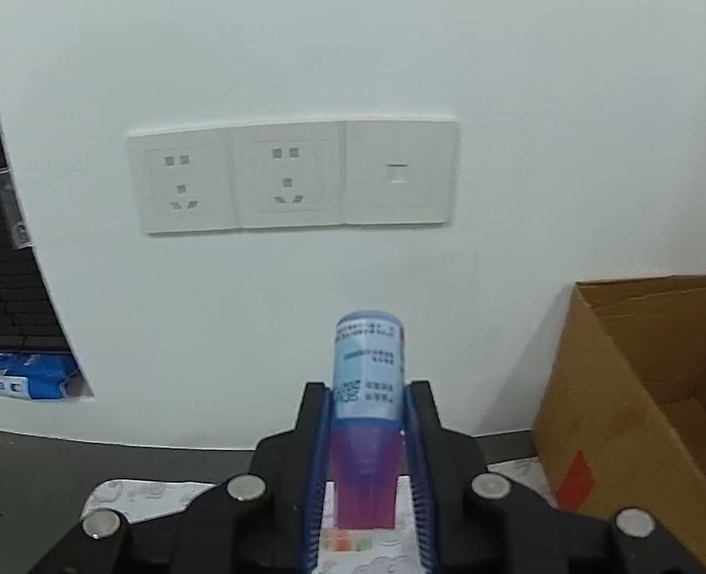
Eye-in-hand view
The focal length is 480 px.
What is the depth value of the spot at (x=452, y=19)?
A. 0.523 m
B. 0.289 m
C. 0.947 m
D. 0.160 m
B. 0.289 m
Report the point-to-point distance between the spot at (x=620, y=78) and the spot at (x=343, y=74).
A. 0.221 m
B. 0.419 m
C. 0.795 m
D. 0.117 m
A. 0.221 m
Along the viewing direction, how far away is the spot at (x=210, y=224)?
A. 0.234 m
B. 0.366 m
B. 0.366 m
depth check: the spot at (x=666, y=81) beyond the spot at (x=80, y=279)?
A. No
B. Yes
A. No
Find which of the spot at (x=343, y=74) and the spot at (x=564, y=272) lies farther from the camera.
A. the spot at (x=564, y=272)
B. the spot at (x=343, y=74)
A. the spot at (x=564, y=272)
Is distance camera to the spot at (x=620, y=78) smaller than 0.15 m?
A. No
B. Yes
A. No
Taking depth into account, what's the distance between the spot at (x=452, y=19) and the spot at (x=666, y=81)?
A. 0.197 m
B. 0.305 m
A. 0.197 m
